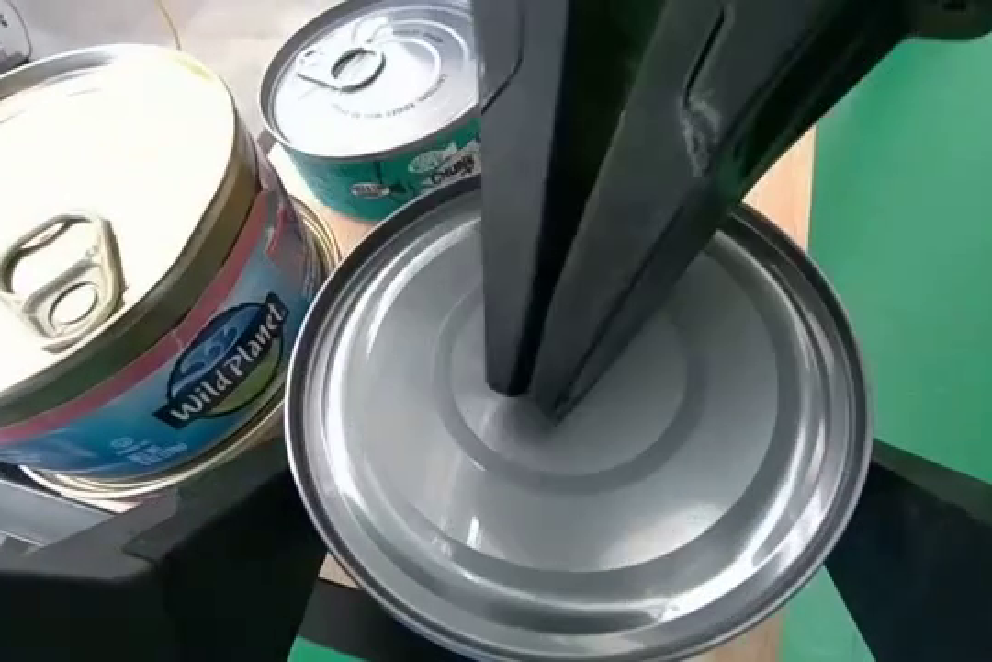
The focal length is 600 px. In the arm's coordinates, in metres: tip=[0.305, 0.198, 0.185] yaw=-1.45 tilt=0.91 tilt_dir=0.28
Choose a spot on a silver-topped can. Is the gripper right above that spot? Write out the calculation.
Silver-topped can: at (564, 458)
Going straight down, the gripper lands at: (570, 440)
Error right in the image ≈ 0.002 m
Error up in the image ≈ -0.013 m
Image right, in the arm's axes = (cos(yaw), sin(yaw)) = (cos(-1.45), sin(-1.45)) = (0.121, -0.993)
Image up, in the arm's axes = (-sin(yaw), cos(yaw)) = (0.993, 0.121)
Move = error right × image right + error up × image up = 0.002 × (0.121, -0.993) + (-0.013) × (0.993, 0.121) = (-0.013, -0.004) m
New position = tip + move = (0.305, 0.198) + (-0.013, -0.004) = (0.292, 0.194) m
Distance to move = √((-0.013)² + (-0.004)²) = 0.014 m
Lined up (within 0.02 m)? 0.014 < 0.02, so yes
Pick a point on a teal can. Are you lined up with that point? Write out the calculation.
Teal can: at (373, 111)
Going straight down, the gripper lands at: (570, 440)
Error right in the image ≈ -0.057 m
Error up in the image ≈ 0.117 m
Image right, in the arm's axes = (cos(yaw), sin(yaw)) = (cos(-1.45), sin(-1.45)) = (0.121, -0.993)
Image up, in the arm's axes = (-sin(yaw), cos(yaw)) = (0.993, 0.121)
Move = error right × image right + error up × image up = -0.057 × (0.121, -0.993) + 0.117 × (0.993, 0.121) = (0.109, 0.071) m
New position = tip + move = (0.305, 0.198) + (0.109, 0.071) = (0.414, 0.269) m
Distance to move = √(0.109² + 0.071²) = 0.130 m
Lined up (within 0.02 m)? 0.130 ≥ 0.02, so no
